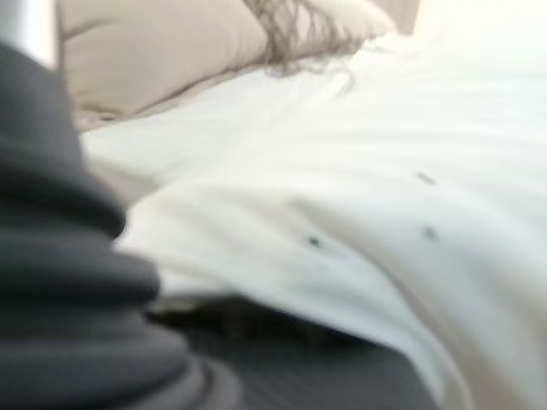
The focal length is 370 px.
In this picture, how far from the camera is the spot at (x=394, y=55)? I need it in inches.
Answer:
Estimated at 47.8 in.
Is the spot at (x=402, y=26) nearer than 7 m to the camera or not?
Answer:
yep
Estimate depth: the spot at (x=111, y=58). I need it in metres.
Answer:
Close to 0.583 m.
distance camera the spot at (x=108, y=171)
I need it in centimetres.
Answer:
It's roughly 46.4 cm from the lens.
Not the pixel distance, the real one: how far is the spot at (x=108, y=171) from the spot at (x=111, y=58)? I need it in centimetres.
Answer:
I'd say 23.0 cm.
